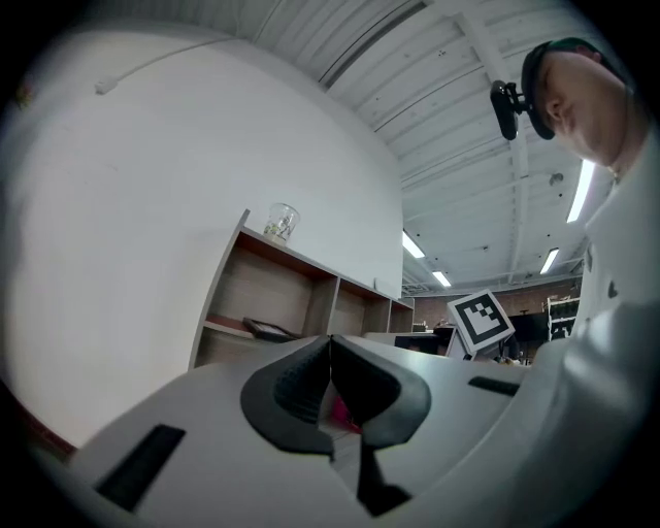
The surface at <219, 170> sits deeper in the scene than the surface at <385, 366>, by 34.0 cm.
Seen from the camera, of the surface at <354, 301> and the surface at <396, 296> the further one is the surface at <396, 296>.
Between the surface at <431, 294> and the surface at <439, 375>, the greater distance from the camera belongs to the surface at <431, 294>.
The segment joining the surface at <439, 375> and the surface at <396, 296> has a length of 93.3 cm.
